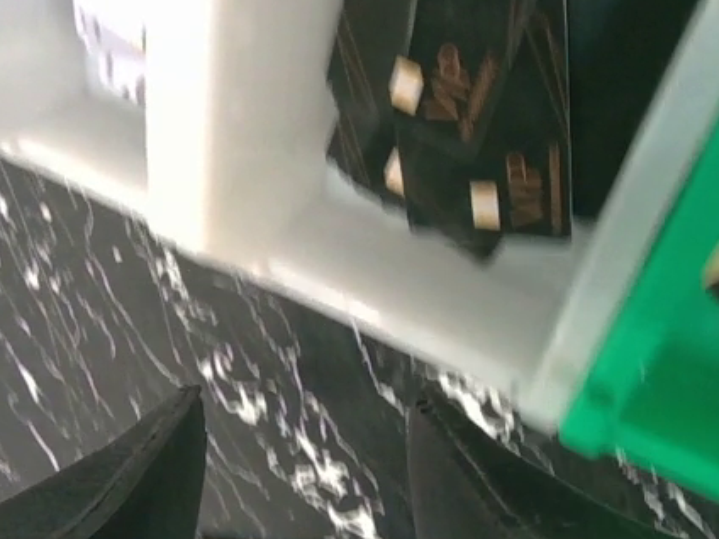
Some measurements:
What distance is the spot at pixel (674, 283) from the camera at?
[A] 6.5 cm
[B] 15.3 cm
[C] 10.0 cm
B
Tell me which of the spot at pixel (139, 360) and the spot at pixel (445, 183) sits nearer to the lens.
[A] the spot at pixel (445, 183)
[B] the spot at pixel (139, 360)
A
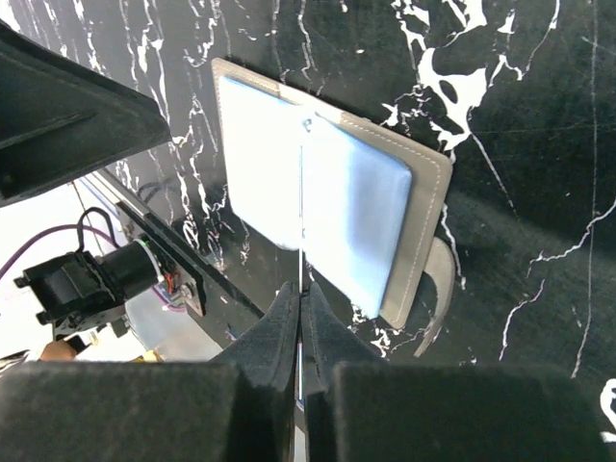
What distance is the spot at pixel (77, 295) from the camera at?
[A] 44.1 cm
[B] 14.7 cm
[C] 21.2 cm
[D] 30.6 cm
A
Tell me which of the spot at pixel (358, 55) and the spot at pixel (205, 105) sits nearer to the lens.
[A] the spot at pixel (358, 55)
[B] the spot at pixel (205, 105)
A
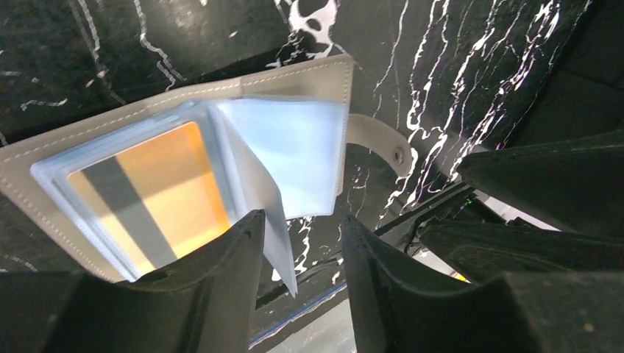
What distance is the spot at pixel (434, 280) from the camera at?
[A] 31.1 cm
[B] 18.9 cm
[C] 7.0 cm
[D] 11.5 cm
C
Tell me which of the spot at pixel (204, 315) and the spot at pixel (338, 29) sits nearer to the lens.
[A] the spot at pixel (338, 29)
[B] the spot at pixel (204, 315)
B
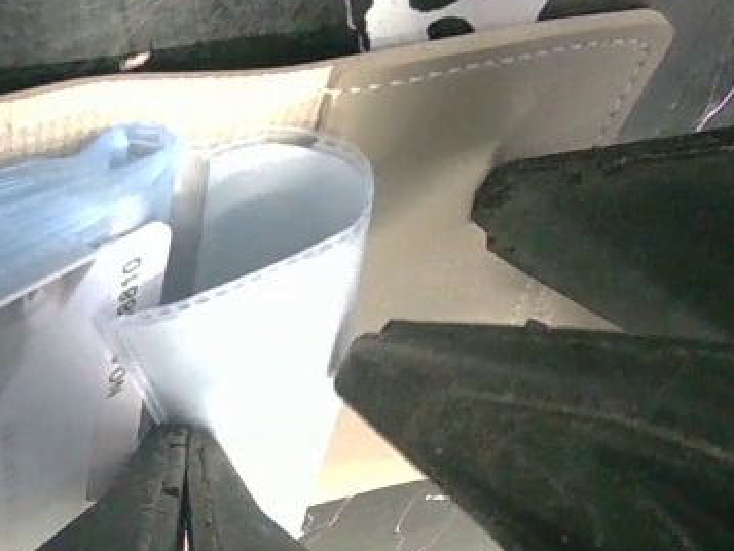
What distance is the spot at pixel (644, 410) from the camera at?
[A] 8.7 cm
[B] 17.2 cm
A
Tell me which of the spot at pixel (233, 508) and the spot at pixel (663, 19) sits nearer to the lens.
[A] the spot at pixel (663, 19)
[B] the spot at pixel (233, 508)
B
